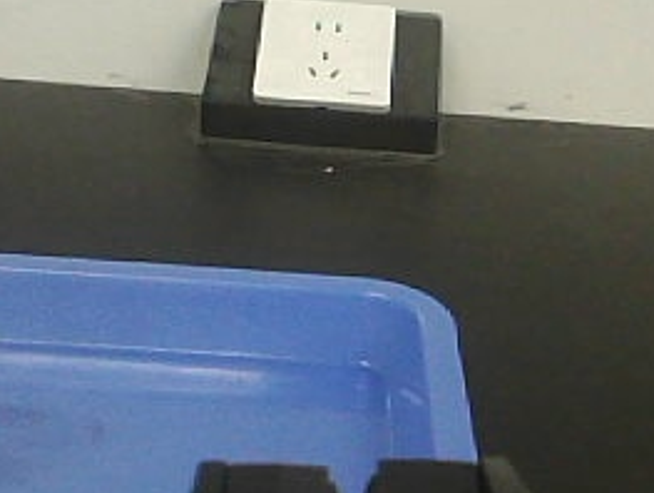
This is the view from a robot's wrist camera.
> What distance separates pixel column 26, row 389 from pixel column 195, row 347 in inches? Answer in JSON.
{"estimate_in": 2.7}
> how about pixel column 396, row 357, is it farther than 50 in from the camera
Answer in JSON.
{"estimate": false}
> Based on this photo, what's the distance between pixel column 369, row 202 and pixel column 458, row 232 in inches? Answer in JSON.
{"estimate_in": 2.2}
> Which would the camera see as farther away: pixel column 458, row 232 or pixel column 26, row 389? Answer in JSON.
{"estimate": "pixel column 458, row 232"}
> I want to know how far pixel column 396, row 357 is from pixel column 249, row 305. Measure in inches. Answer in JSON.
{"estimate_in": 2.5}
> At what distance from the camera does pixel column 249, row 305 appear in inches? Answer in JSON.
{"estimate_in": 19.4}
